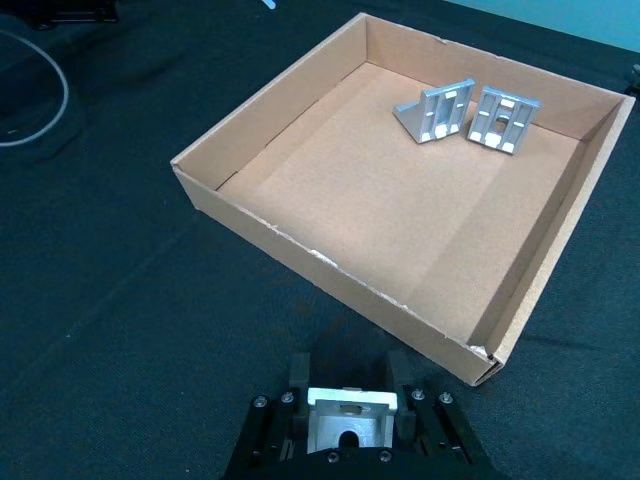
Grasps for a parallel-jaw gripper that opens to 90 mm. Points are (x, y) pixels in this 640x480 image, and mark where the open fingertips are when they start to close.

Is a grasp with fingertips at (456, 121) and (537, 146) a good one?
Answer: No

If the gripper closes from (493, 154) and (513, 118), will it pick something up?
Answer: Yes

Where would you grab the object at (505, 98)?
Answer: [[473, 155], [537, 123]]

